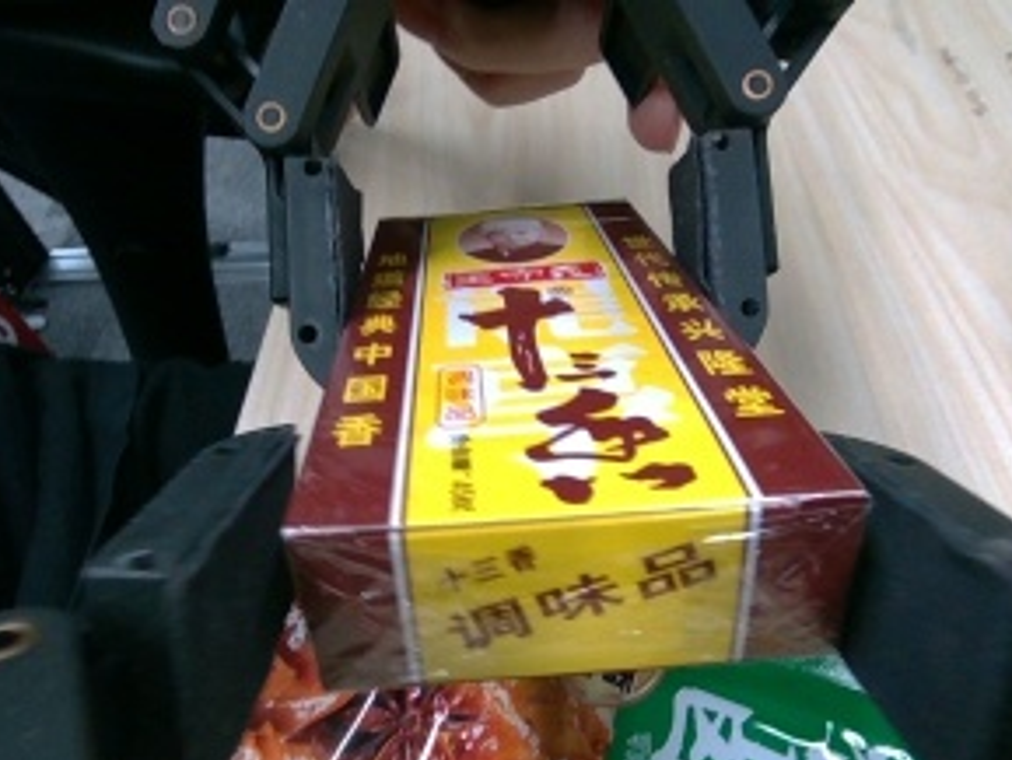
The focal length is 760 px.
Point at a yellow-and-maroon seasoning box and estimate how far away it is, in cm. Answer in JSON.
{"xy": [583, 506], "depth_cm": 7.2}
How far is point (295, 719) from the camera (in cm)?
16.4
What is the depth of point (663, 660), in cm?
8.6
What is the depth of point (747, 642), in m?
0.08
